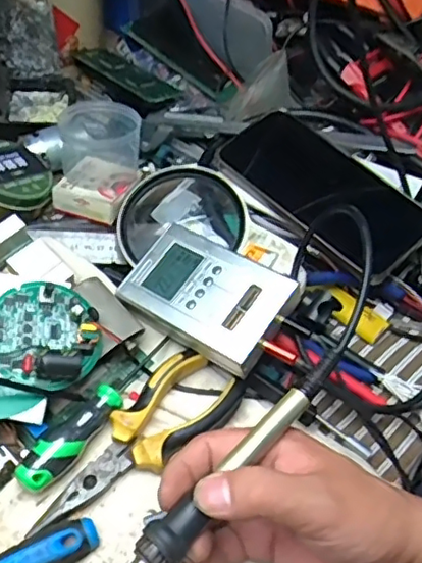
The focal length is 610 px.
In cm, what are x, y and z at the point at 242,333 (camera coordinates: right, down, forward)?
(1.9, 3.2, 38.1)

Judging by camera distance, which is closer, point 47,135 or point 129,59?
point 47,135

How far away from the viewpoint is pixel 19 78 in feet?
1.885

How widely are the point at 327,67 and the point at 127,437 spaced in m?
0.352

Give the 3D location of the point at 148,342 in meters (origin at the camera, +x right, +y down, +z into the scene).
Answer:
(-0.044, 0.042, 0.423)

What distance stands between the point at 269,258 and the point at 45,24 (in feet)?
0.973

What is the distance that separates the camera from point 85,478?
357 millimetres

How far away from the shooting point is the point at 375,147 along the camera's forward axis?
0.514 meters

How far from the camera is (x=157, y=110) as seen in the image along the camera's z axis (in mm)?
566

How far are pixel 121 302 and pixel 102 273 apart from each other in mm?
34

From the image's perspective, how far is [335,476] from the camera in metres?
0.306

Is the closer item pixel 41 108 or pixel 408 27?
pixel 408 27

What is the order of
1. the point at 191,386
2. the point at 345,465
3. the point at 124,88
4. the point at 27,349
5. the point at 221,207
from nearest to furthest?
the point at 345,465, the point at 27,349, the point at 191,386, the point at 221,207, the point at 124,88

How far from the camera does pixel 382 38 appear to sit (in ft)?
1.719

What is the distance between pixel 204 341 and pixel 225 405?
0.044 m

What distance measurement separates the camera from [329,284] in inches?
18.59

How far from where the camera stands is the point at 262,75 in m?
0.521

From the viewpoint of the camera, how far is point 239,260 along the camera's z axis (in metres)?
0.410

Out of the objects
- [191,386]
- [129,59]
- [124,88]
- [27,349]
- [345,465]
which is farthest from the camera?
[129,59]

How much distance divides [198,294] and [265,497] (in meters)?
0.155

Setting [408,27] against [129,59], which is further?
[129,59]

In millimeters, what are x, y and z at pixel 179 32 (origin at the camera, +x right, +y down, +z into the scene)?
(-30, -228, 574)

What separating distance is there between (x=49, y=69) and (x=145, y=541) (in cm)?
45.0
